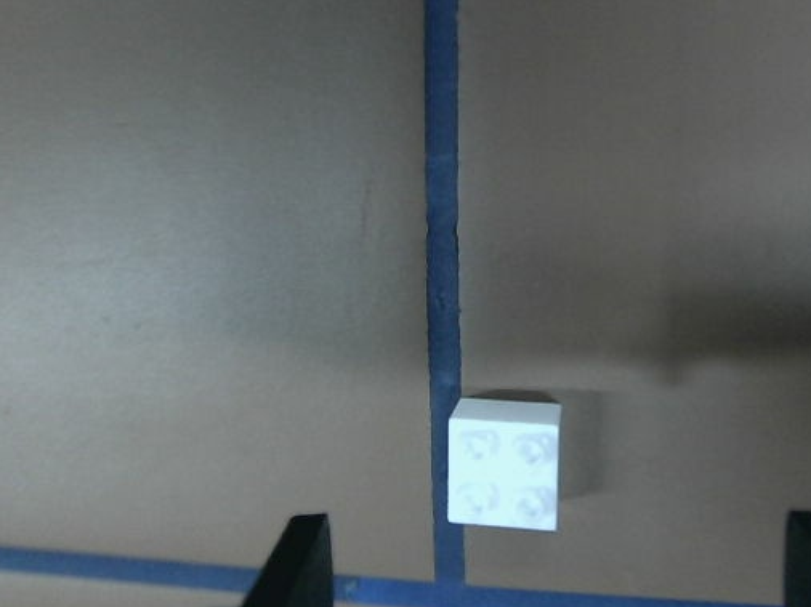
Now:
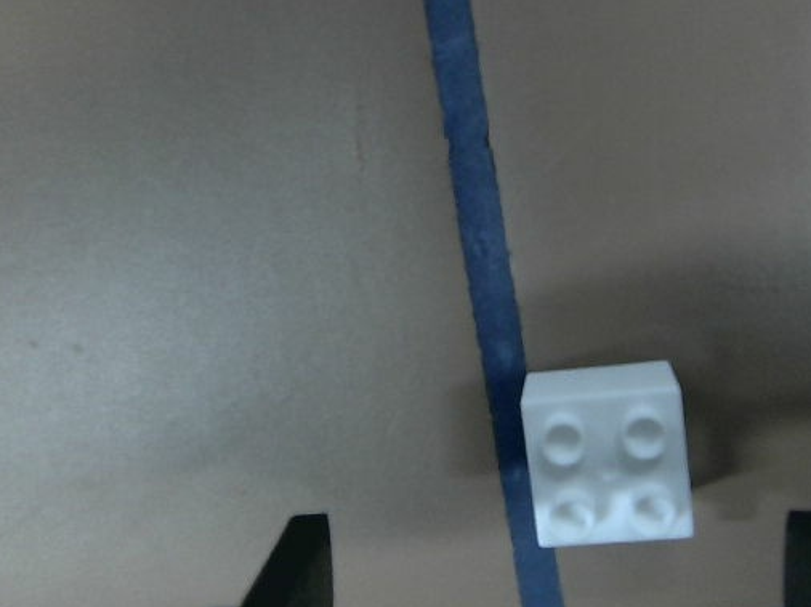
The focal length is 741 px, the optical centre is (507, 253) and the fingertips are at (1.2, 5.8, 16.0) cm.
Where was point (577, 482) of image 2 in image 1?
[482, 480]
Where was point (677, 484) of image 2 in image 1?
[548, 493]
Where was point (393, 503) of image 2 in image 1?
[352, 476]
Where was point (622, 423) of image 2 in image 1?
[515, 441]
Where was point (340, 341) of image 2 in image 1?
[330, 353]
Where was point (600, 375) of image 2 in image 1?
[510, 407]
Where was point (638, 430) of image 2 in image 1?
[525, 448]
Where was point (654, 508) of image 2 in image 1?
[531, 507]
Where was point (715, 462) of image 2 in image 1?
[581, 480]
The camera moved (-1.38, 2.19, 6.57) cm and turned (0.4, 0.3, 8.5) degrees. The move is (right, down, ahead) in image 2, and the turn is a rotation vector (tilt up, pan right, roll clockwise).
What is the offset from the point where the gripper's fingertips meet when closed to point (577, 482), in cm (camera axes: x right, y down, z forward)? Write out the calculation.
Same point in image 1: (482, 480)
Lens distortion: small
With the camera's turn undone = (482, 480) rotated by (-0.4, -0.3, -8.5) degrees = (512, 487)
Disparity in x = 512 - 577 = -65 px
Pixels from centre = 512 - 507 = 5 px
Depth = (focal length * move right - pixels from centre * move ahead) / disparity = (741 * (-1.38) - 5 * 6.57) / (-65) = (-1022.58 - 32.85) / (-65) = -1055.43 / (-65) = 16.2 cm
Right of the camera = (x - centre x) * depth / focal length = (577 - 507) * 16.2 / 741 = 1.5 cm
Down from the camera = (y - centre y) * depth / focal length = (482 - 253) * 16.2 / 741 = 5.0 cm
Offset = (right, down, depth) - fingertips = (1.5, 5.0, 16.2) - (1.2, 5.8, 16.0) = (0.3, -0.8, 0.2) cm
Would the fingertips close on that exact spot? yes
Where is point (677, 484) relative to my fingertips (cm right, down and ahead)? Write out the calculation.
Same point in image 1: (548, 493)
Lens distortion: small
With the camera's turn undone = (548, 493) rotated by (-0.4, -0.3, -8.5) degrees = (580, 490)
Disparity in x = 580 - 677 = -97 px
Pixels from centre = 580 - 507 = 73 px
Depth = (focal length * move right - pixels from centre * move ahead) / disparity = (741 * (-1.38) - 73 * 6.57) / (-97) = (-1022.58 - 479.61) / (-97) = -1502.19 / (-97) = 15.5 cm
Right of the camera = (x - centre x) * depth / focal length = (677 - 507) * 15.5 / 741 = 3.6 cm
Down from the camera = (y - centre y) * depth / focal length = (484 - 253) * 15.5 / 741 = 4.8 cm
Offset = (right, down, depth) - fingertips = (3.6, 4.8, 15.5) - (1.2, 5.8, 16.0) = (2.4, -1.0, -0.5) cm
Would the fingertips close on that exact spot? maybe
